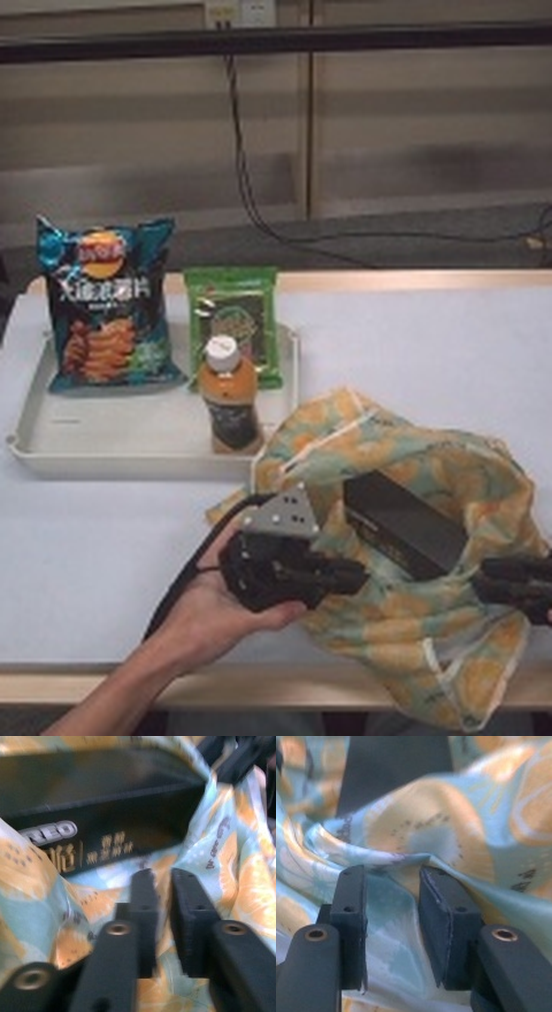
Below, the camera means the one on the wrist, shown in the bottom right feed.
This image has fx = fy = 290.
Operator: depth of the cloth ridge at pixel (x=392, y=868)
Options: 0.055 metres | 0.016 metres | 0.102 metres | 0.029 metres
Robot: 0.102 metres
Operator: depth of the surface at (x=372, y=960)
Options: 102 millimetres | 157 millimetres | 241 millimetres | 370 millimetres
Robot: 102 millimetres
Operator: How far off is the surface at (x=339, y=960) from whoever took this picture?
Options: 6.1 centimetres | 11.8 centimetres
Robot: 6.1 centimetres
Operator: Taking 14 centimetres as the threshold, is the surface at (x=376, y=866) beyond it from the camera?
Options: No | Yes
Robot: No
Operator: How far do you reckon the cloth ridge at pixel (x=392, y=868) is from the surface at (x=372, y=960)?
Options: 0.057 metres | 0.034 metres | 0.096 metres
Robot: 0.034 metres
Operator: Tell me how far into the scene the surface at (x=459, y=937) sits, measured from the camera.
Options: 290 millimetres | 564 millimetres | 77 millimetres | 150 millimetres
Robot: 77 millimetres
